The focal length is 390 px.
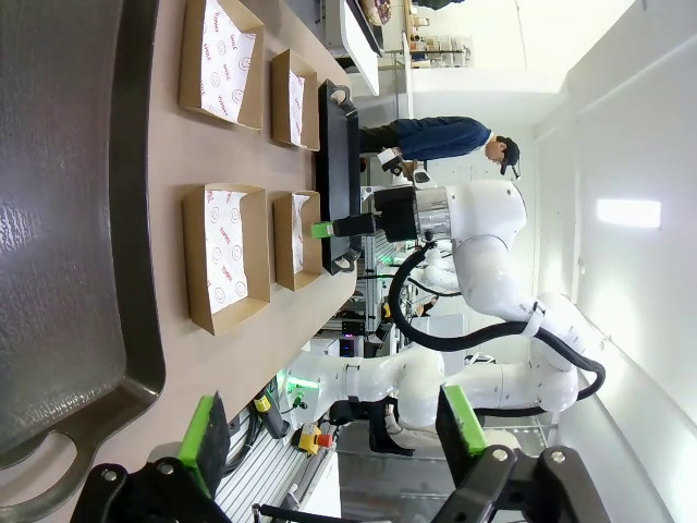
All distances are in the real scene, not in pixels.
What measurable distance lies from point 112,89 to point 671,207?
2801 millimetres

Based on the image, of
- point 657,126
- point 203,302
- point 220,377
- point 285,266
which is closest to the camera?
point 203,302

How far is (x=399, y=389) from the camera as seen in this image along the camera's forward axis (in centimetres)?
93.0

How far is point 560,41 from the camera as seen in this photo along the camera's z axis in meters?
3.438

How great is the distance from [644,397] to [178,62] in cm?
305.2

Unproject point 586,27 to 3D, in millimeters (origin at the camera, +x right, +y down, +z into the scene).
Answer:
(2671, -2635, 3134)

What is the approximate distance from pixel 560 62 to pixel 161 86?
4646 millimetres

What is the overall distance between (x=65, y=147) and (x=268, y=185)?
362 mm

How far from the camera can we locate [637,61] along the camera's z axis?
1991mm

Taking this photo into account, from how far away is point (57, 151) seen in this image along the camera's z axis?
0.688 ft

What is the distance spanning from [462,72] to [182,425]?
4.266 meters

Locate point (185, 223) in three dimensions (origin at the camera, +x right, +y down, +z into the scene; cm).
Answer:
(-15.1, -4.4, 36.1)

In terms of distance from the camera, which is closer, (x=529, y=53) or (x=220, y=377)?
(x=220, y=377)

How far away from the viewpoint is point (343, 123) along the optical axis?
875 mm

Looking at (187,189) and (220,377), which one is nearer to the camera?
(187,189)

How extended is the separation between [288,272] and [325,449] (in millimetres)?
819

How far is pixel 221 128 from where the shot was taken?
0.433 metres

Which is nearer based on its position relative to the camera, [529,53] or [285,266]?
[285,266]

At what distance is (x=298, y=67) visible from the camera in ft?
1.996

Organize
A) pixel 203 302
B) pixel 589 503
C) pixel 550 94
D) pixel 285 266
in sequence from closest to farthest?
pixel 589 503 → pixel 203 302 → pixel 285 266 → pixel 550 94

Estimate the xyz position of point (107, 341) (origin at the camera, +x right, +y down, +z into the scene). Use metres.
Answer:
(-0.176, 0.054, 0.258)

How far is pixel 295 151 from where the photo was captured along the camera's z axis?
672 millimetres

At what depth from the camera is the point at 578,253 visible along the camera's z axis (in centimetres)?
332.7
